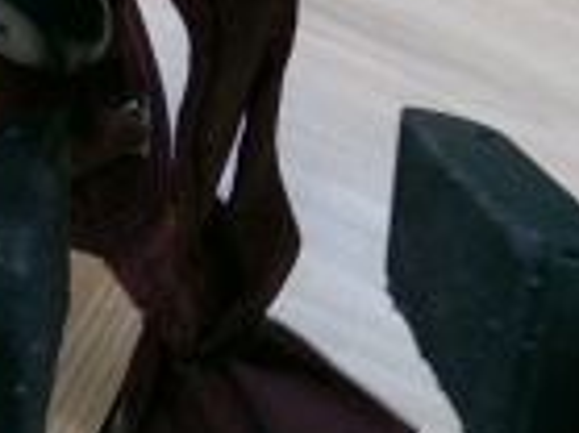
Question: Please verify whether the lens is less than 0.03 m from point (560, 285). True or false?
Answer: False

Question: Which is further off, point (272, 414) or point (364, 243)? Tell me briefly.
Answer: Out of point (272, 414) and point (364, 243), the one further from the camera is point (364, 243).

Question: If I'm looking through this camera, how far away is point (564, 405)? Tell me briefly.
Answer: From where the picture was taken, point (564, 405) is about 0.078 m away.

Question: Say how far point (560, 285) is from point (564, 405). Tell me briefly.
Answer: The estimated distance from point (564, 405) to point (560, 285) is 0.011 m.

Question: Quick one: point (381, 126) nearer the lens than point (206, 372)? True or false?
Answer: False

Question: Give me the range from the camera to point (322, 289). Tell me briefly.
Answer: Point (322, 289) has a depth from the camera of 0.256 m.

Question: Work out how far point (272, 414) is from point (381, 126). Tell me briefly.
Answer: Measured in 3D, the distance from point (272, 414) to point (381, 126) is 0.121 m.

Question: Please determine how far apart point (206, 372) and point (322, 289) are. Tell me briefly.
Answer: The vector from point (206, 372) to point (322, 289) has a length of 0.081 m.

